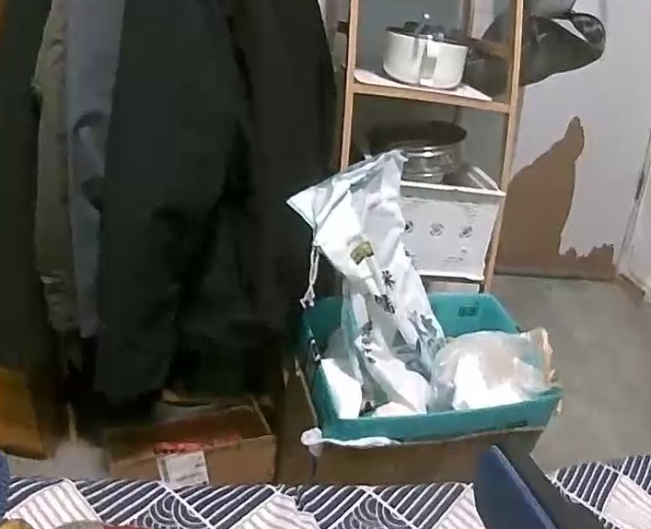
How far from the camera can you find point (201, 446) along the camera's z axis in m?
0.87

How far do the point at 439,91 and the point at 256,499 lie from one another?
2.256 ft

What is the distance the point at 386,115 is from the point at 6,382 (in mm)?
895

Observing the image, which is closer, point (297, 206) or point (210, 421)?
point (297, 206)

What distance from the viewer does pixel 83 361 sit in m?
0.76

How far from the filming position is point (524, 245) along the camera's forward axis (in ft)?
6.33

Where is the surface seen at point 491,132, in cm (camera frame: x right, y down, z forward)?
(38.2, -29.7, 122.6)

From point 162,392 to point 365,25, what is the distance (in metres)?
0.83

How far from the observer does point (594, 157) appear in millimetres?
1806

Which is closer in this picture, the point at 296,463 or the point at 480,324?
the point at 296,463

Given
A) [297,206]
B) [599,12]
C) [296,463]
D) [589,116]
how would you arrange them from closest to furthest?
[297,206], [296,463], [599,12], [589,116]

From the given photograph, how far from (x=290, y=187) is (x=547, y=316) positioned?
1.27 meters

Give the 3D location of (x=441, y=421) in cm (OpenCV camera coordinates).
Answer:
(15.4, 20.0, 70.2)

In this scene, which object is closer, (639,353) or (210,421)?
(210,421)

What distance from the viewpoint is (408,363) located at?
779 millimetres

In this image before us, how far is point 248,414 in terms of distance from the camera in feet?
3.08

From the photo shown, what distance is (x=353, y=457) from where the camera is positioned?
698 mm

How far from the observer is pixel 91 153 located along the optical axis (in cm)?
61.6

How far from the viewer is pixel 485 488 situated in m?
0.11

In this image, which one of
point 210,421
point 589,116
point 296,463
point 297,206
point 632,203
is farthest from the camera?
point 632,203

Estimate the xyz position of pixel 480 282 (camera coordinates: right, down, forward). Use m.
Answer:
(0.282, 0.031, 1.000)

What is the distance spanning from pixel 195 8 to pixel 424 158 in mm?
537

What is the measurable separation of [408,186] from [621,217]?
1.43 meters
